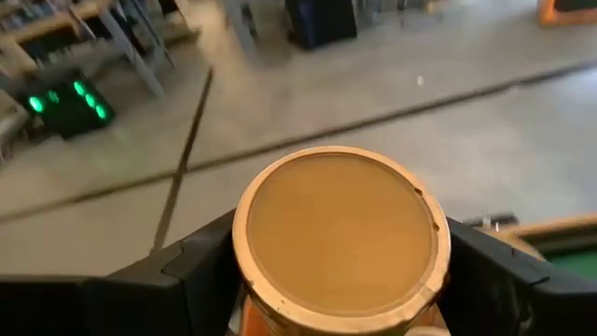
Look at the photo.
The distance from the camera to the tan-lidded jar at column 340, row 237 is 8.6 cm.
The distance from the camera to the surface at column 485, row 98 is 161.6 cm.
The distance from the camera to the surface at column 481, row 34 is 205.4 cm.
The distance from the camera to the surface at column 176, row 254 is 7.2 cm.
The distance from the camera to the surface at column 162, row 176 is 197.0 cm.
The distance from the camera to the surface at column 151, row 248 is 155.1 cm.
